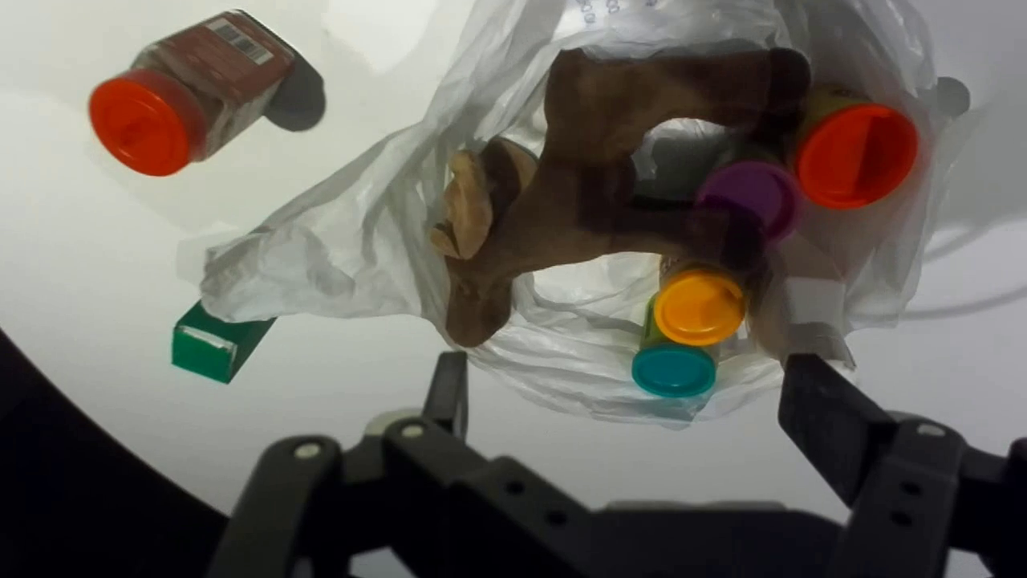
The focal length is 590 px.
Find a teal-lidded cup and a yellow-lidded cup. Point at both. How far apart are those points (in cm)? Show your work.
Teal-lidded cup: at (674, 371), depth ≈ 36.7 cm
Yellow-lidded cup: at (699, 307), depth ≈ 34.2 cm
Offset in the image plane ≈ 4.1 cm
Depth offset = 36.7 − 34.2 = 2.5 cm
Straight-line distance = √(offset in the image plane² + depth offset²) = √(4.1² + 2.5²) = 4.8 cm
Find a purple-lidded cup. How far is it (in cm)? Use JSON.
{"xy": [754, 188], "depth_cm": 29.6}
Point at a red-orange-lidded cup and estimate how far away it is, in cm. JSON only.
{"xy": [857, 157], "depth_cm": 28.2}
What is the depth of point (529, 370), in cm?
38.3
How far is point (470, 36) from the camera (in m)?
0.31
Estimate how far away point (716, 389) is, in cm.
37.1
